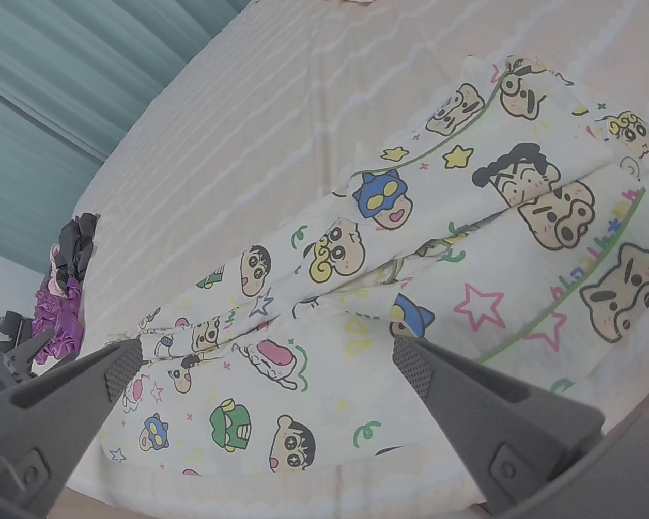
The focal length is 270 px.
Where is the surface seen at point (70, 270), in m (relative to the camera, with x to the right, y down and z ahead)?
(-0.692, 0.063, 0.538)

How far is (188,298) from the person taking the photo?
28.4 centimetres

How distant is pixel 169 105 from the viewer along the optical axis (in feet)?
2.419

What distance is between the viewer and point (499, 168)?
14.4 centimetres

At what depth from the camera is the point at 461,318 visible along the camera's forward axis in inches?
5.46

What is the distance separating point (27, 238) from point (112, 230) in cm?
202.8

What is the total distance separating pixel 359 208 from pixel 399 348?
0.372 ft

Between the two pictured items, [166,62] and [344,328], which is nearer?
[344,328]

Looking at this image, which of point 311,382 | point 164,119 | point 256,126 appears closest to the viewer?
point 311,382

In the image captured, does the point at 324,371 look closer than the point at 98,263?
Yes

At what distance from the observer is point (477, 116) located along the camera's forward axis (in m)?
0.173

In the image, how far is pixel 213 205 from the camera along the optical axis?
336 millimetres

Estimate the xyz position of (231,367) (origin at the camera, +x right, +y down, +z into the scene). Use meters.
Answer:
(-0.075, 0.095, 0.217)

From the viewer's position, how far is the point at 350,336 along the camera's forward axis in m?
0.176

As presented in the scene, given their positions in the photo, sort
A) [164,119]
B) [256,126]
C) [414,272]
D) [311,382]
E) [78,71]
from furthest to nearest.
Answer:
1. [78,71]
2. [164,119]
3. [256,126]
4. [311,382]
5. [414,272]

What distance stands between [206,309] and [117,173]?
0.905 meters

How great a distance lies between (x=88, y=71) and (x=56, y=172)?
76.7 centimetres

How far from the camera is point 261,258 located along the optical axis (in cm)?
24.9

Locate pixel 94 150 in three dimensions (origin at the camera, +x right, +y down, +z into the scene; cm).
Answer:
(-140.2, -64.0, 115.9)

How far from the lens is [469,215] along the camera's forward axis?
15.1 centimetres

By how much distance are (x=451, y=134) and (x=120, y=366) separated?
0.238 metres

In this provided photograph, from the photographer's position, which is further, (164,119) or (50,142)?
(50,142)

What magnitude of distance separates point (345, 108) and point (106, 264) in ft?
1.943
